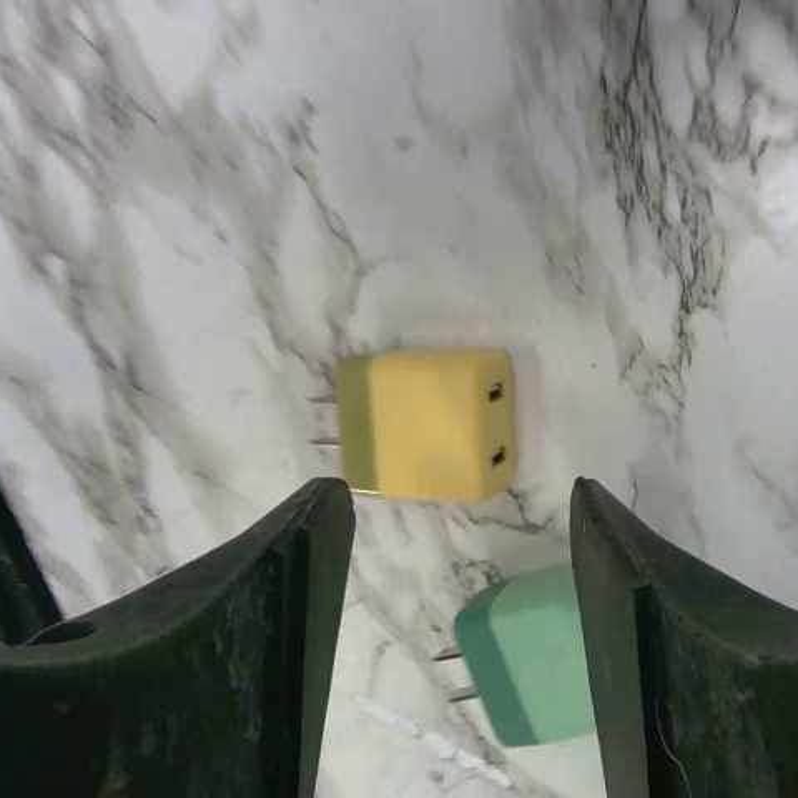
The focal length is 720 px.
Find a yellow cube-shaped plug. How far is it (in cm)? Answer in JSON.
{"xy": [428, 439], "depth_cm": 19.3}
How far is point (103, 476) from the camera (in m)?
0.287
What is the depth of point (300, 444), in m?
0.245
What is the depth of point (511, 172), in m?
0.200
